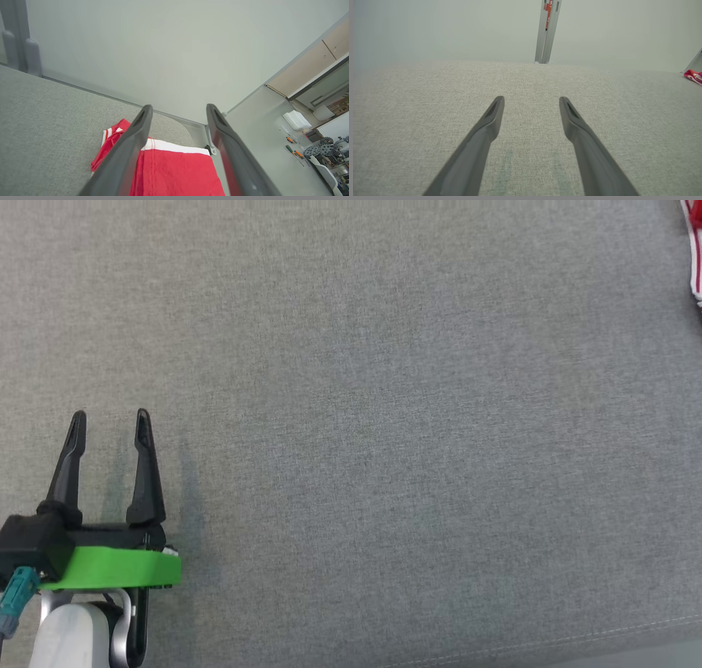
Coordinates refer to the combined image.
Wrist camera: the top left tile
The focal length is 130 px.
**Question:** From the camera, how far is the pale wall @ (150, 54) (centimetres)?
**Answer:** 53.1 centimetres

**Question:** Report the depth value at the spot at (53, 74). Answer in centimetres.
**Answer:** 55.5 centimetres

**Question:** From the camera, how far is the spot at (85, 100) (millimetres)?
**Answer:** 280 millimetres

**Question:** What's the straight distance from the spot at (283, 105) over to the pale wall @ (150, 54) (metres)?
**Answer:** 3.187 metres

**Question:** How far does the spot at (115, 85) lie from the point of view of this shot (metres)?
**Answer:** 0.628 metres

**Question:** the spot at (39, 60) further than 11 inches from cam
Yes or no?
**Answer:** yes

